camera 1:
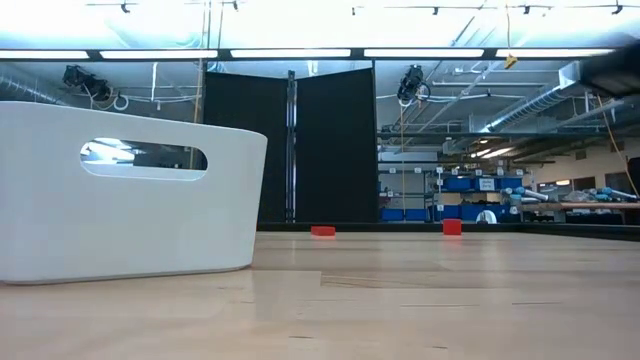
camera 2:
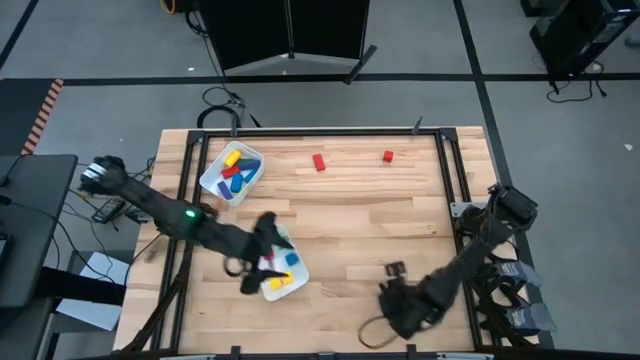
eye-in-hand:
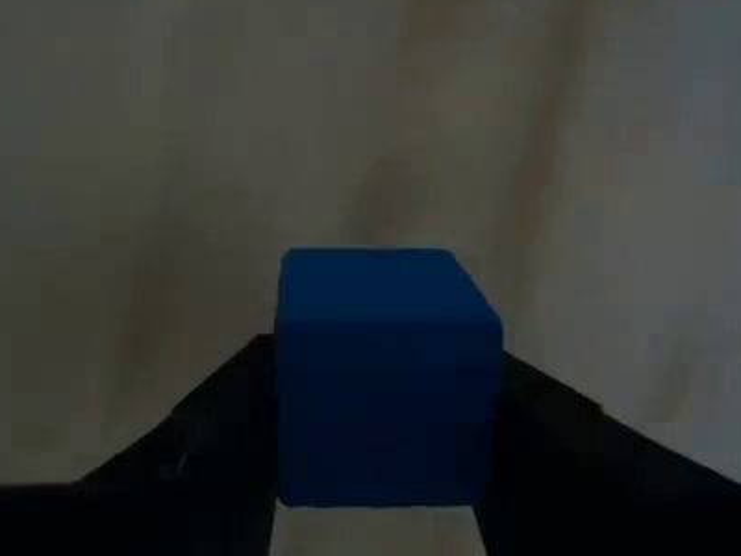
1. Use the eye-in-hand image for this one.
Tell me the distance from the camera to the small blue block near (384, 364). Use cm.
roughly 8.0 cm
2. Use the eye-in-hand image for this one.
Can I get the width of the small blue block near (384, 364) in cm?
roughly 3.0 cm
